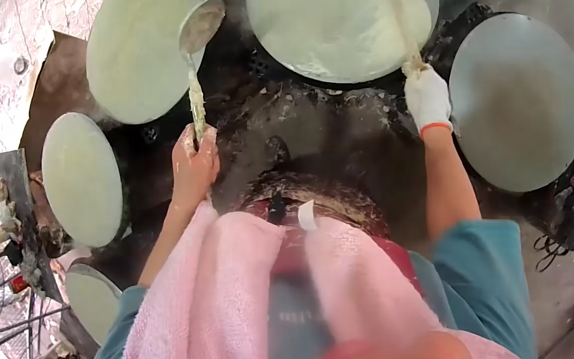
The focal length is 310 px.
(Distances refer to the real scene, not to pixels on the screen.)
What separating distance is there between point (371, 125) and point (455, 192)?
0.899 m

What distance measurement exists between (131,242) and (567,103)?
1353 mm

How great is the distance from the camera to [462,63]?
50.5cm

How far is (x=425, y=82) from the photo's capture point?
0.461 metres

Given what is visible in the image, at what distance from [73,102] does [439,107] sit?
1787 millimetres

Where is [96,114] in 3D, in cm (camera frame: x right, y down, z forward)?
(-48.0, -15.0, 65.7)

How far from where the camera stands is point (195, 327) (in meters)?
0.208

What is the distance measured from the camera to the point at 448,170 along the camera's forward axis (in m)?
0.420

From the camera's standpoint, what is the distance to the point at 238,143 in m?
1.362

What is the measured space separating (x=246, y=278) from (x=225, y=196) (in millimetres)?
1240

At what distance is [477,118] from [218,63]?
595 mm

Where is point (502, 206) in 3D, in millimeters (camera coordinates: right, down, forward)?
(900, 129, 1076)

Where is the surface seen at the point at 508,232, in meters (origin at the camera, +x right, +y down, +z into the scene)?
(0.305, 0.080, 0.348)

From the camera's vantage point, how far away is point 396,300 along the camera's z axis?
19.7cm

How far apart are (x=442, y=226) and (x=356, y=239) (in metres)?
0.227

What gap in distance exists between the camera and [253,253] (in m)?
0.276

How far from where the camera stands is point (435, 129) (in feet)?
1.440

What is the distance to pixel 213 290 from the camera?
0.242m
